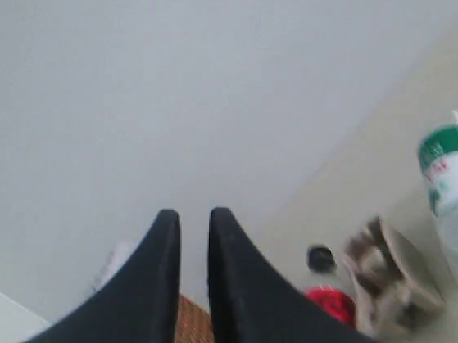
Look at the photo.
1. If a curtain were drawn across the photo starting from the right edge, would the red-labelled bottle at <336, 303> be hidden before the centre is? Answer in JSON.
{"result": "yes"}
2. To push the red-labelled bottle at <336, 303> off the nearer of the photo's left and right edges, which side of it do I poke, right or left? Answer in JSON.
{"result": "left"}
